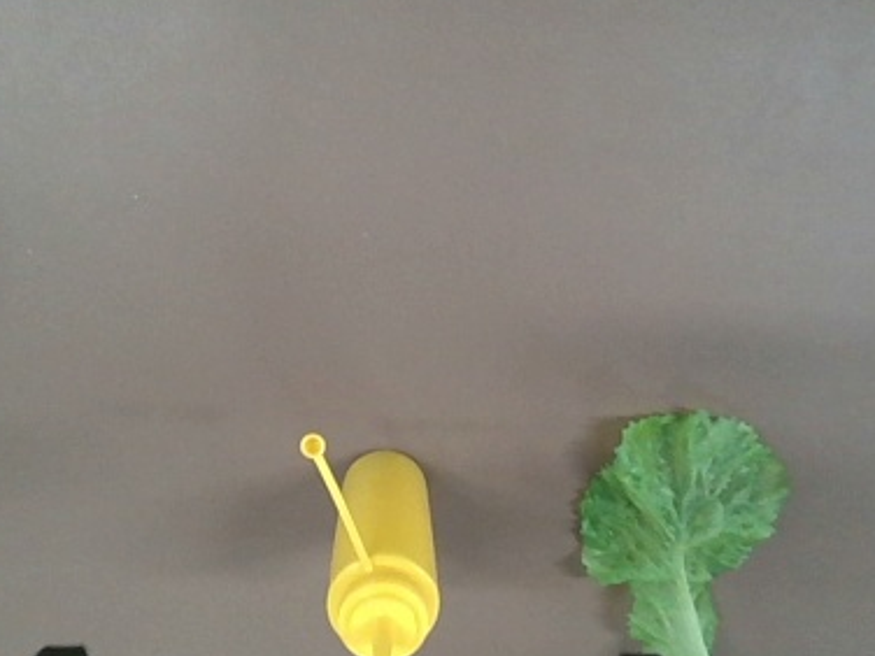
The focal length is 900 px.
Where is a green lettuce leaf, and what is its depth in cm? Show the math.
Location: (689, 492)
Edges: (582, 521), (736, 566)
Span in pixels = √((736 − 582)² + (566 − 521)²) = 160 px
Actual span ≈ 9.4 cm
Depth = focal length × actual span / span in pixels = 900 × 9.4 / 160 = 52.9 cm
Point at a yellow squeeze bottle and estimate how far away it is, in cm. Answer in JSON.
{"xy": [385, 592], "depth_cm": 36.6}
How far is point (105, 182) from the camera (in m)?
0.470
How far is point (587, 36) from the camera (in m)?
0.464
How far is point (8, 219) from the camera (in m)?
0.472
